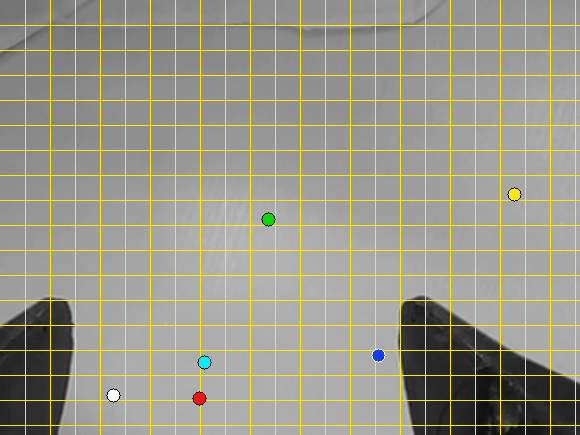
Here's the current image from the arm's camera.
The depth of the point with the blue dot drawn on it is 0.385 m.
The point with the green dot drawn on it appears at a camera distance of 0.409 m.
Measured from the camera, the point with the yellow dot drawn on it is 0.381 m away.
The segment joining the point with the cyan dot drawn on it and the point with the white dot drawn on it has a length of 0.061 m.
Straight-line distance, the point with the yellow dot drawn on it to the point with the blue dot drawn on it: 0.110 m.
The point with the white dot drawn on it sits 0.415 m from the camera.
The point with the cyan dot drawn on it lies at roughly 0.406 m from the camera.
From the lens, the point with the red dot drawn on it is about 0.403 m away.
